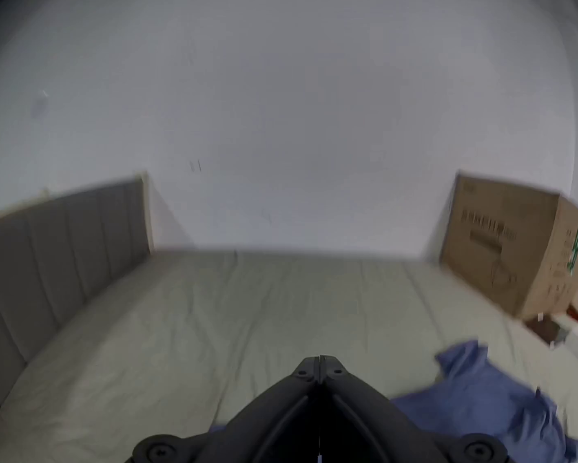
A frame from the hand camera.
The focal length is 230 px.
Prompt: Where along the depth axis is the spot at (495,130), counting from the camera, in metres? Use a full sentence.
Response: The camera sees the spot at (495,130) at a depth of 0.895m.

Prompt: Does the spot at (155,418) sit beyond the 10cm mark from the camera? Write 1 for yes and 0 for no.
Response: 1

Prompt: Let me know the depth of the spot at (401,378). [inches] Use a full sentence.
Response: In this image, the depth of the spot at (401,378) is roughly 14.4in.

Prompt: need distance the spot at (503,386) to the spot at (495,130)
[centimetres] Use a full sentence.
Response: The spot at (503,386) and the spot at (495,130) sit about 132.7cm from each other.

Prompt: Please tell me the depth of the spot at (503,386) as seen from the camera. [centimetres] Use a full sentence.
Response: Measured from the camera, the spot at (503,386) is 28.1cm away.

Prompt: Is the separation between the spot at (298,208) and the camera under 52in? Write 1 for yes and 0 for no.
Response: 1

